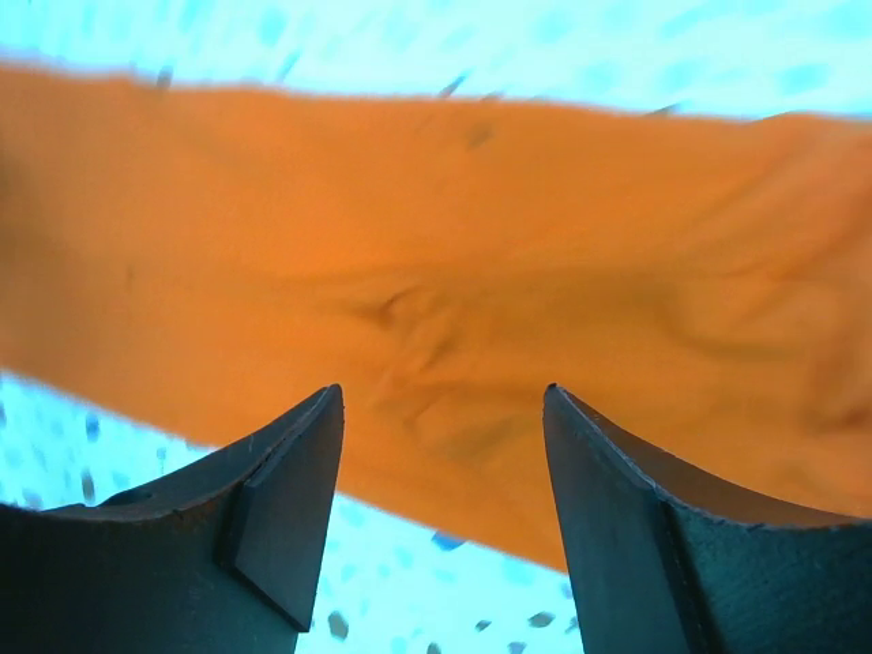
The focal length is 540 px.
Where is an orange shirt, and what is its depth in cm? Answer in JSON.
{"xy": [450, 259], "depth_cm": 25.2}
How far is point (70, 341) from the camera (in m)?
0.351
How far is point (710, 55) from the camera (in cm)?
21.2
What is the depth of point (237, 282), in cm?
29.7
